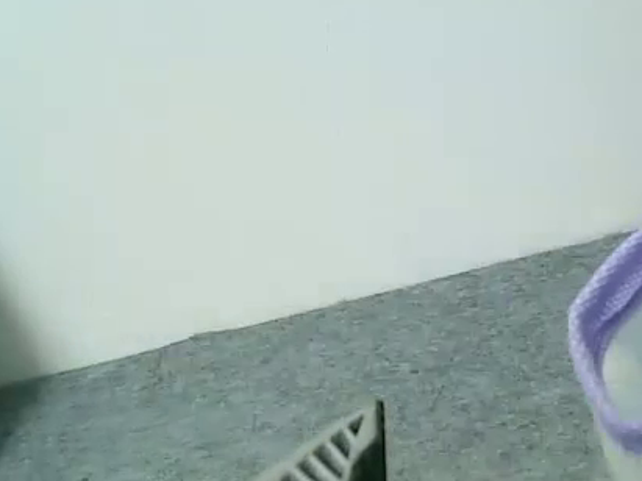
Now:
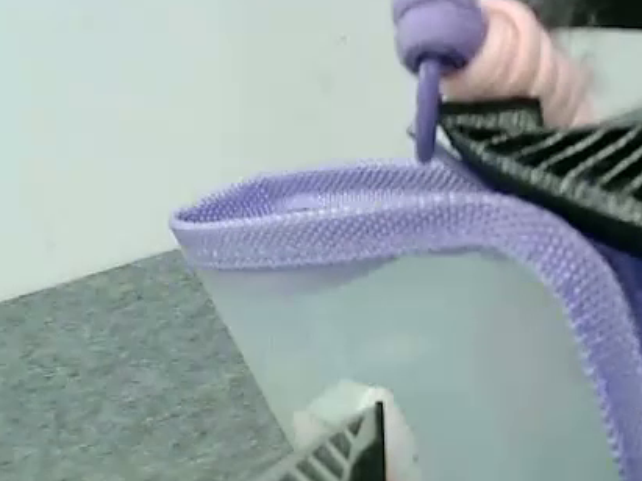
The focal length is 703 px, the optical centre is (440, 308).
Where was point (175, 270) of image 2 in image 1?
[509, 280]
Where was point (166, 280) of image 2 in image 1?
[499, 289]
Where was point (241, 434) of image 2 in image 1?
[569, 454]
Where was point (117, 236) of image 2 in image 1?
[459, 245]
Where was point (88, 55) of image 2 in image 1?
[454, 73]
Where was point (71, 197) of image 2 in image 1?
[424, 207]
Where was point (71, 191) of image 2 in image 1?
[425, 201]
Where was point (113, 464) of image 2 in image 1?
[445, 462]
